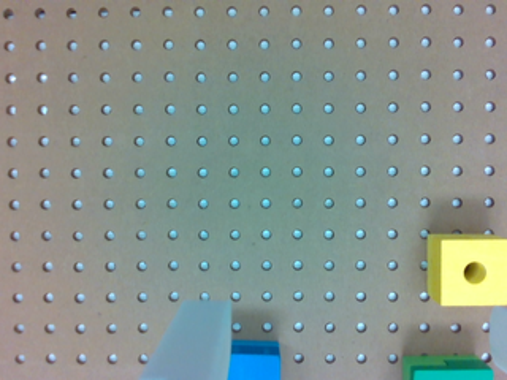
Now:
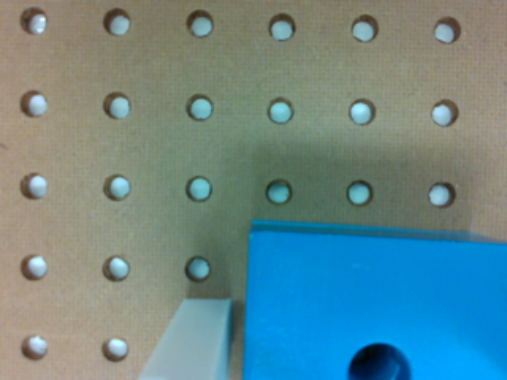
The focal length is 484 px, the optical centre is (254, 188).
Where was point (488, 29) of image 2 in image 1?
[282, 264]
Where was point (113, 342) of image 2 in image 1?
out of view
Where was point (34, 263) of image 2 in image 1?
[111, 357]
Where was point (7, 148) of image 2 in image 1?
[101, 314]
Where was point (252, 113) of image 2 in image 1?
[193, 298]
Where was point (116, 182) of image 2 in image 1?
[142, 325]
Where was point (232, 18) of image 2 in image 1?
[184, 263]
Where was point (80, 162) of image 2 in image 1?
[128, 319]
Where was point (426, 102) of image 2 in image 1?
[260, 292]
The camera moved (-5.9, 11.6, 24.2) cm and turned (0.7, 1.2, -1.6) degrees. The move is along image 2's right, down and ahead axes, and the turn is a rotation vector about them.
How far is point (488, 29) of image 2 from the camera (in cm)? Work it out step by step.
In image 1: (282, 264)
Lens distortion: small
Corrected for the turn = (282, 264) rotated by (-0.7, -1.2, 1.6) degrees = (270, 271)
Shift in y = 271 − 29 = 242 px
Pixels from centre = 271 − 188 = 83 px
Depth = (focal length × move down − pixels from centre × move ahead) / shift = (484 × 11.6 − 83 × 24.2) / 242 = (5614.4 − 2008.6) / 242 = 3605.8 / 242 = 14.9 cm
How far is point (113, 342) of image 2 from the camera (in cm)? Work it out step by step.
In image 1: out of view, so can't triangulate
Estimated depth ≈ 15.4 cm
